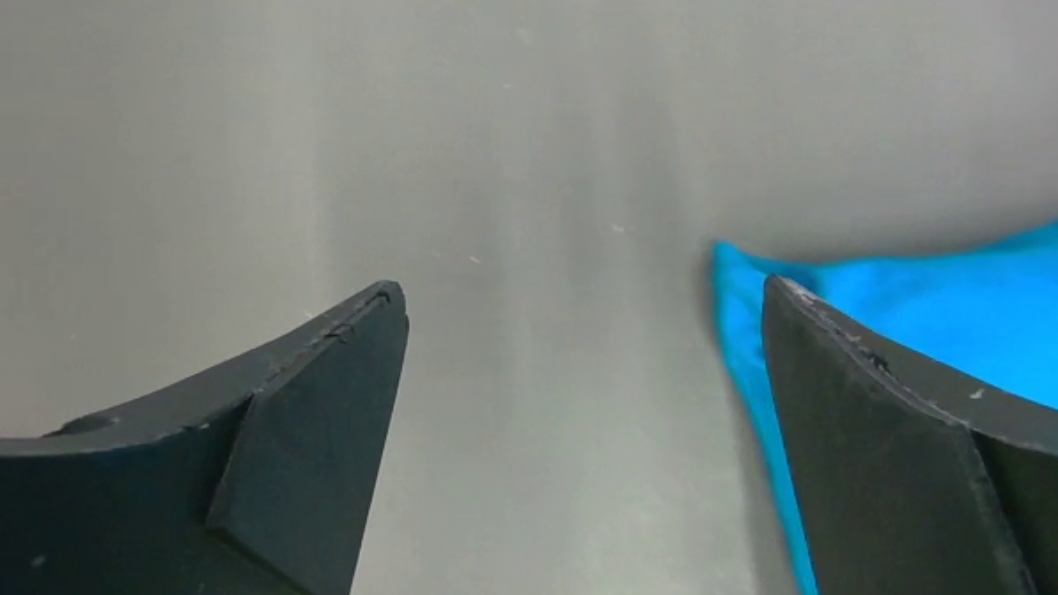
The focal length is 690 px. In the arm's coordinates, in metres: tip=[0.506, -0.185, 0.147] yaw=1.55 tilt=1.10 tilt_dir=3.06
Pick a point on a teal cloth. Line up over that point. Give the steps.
Teal cloth: pixel (1030, 314)
Spot straight below the gripper: (546, 329)
Gap right in the image ≈ 0.167 m
Gap up in the image ≈ 0.003 m
Image right, in the arm's axes = (cos(yaw), sin(yaw)) = (cos(1.55), sin(1.55)) = (0.021, 1.000)
Image up, in the arm's axes = (-sin(yaw), cos(yaw)) = (-1.000, 0.021)
Move = gap right × image right + gap up × image up = 0.167 × (0.021, 1.000) + 0.003 × (-1.000, 0.021) = (0.001, 0.167) m
Target = tip + move = (0.506, -0.185) + (0.001, 0.167) = (0.507, -0.018) m
Length of the move = √(0.001² + 0.167²) = 0.167 m
Lined up before moving (within 0.02 m)? 0.167 ≥ 0.02, so no
